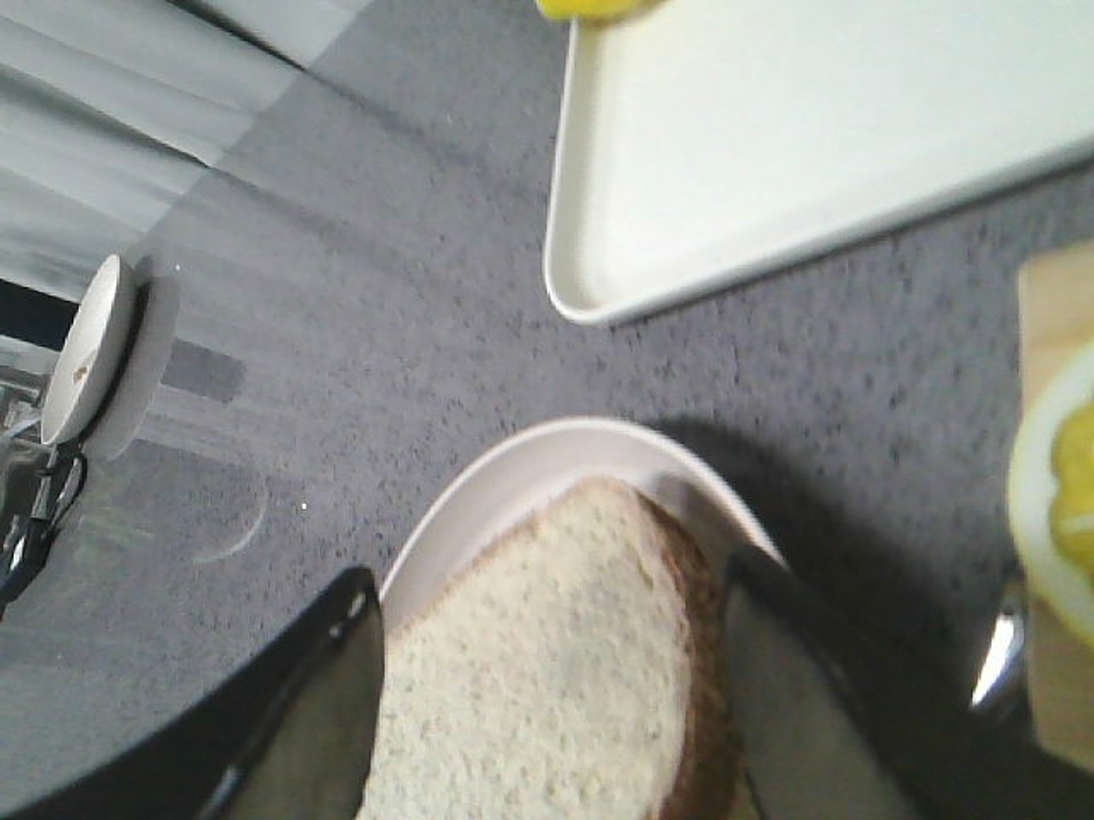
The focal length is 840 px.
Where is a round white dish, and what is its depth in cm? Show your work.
Location: (93, 374)
Edge pixels: (55, 442), (126, 266)
Size in pixels = sqrt((126 - 55)^2 + (442 - 266)^2) = 190 px
True size ≈ 20.1 cm
Distance from the camera = focal length * true size / size in pixels = 840 * 20.1 / 190 = 88.9 cm
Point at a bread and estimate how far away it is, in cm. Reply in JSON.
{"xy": [556, 691], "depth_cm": 18.1}
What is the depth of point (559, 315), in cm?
30.6
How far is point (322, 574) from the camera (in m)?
0.38
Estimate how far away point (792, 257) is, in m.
0.22
